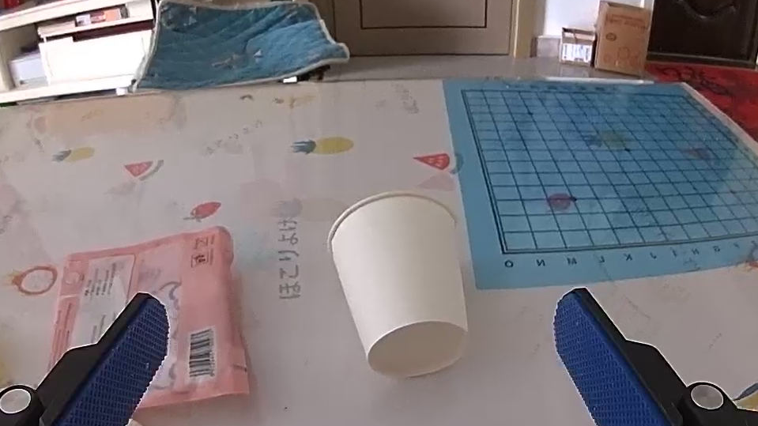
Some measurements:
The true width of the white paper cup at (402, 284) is 64 mm.
